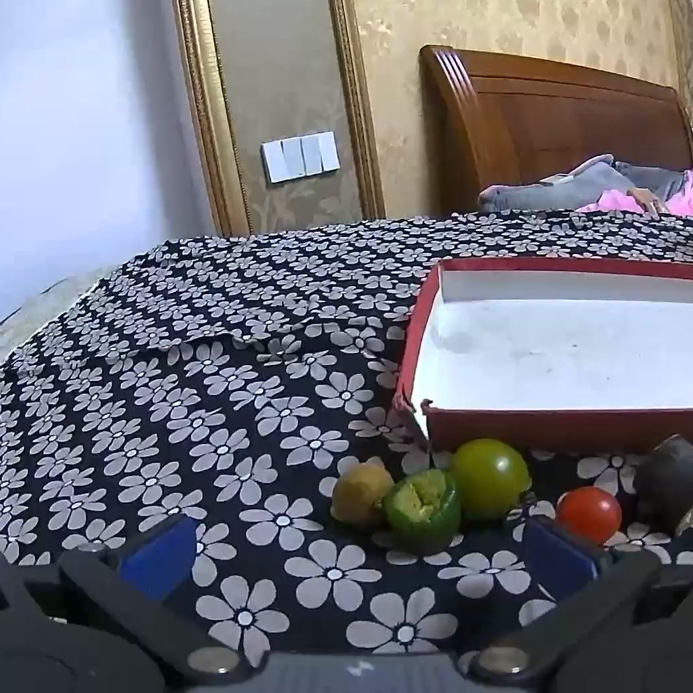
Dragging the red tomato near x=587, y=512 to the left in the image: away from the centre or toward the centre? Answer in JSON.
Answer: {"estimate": "toward the centre"}
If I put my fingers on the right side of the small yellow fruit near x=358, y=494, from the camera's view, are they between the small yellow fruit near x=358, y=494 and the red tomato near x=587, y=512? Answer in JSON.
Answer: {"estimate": "yes"}
